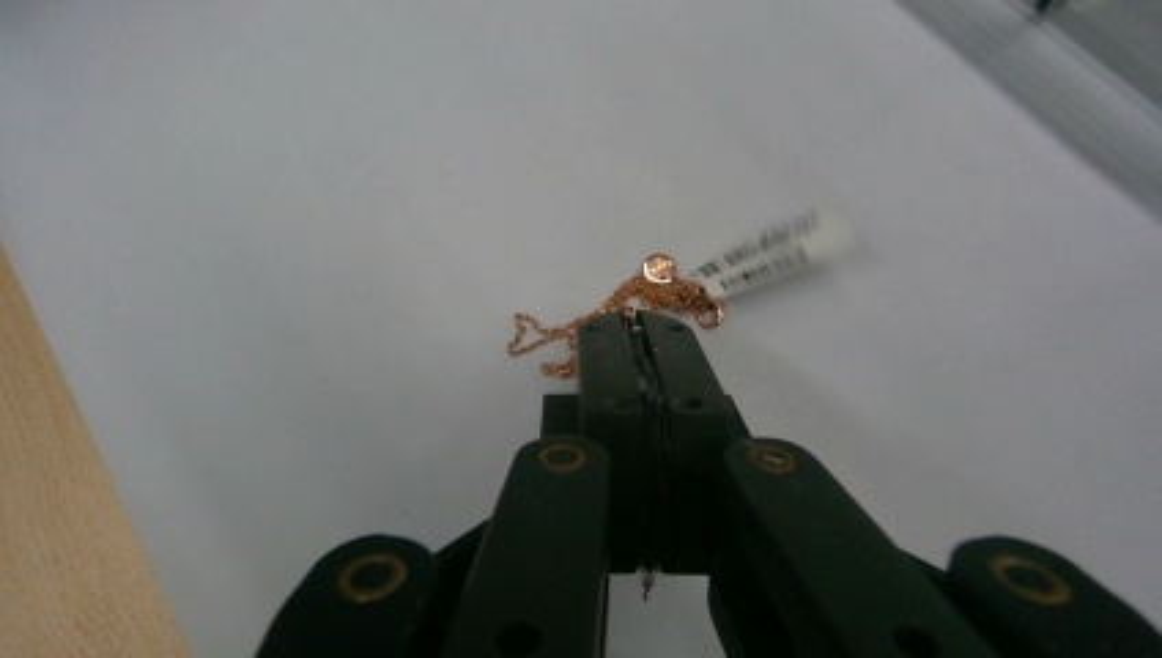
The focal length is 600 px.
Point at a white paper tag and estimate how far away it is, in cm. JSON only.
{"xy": [809, 239], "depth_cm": 12.9}
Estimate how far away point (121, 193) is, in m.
0.145
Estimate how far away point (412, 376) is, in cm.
12.7
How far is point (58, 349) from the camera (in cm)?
13.4
